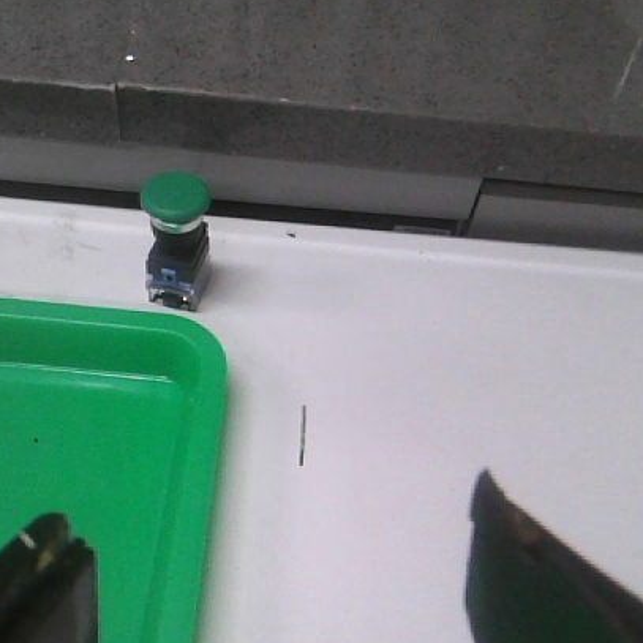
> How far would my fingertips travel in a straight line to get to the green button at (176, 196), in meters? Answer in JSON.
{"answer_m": 0.328}
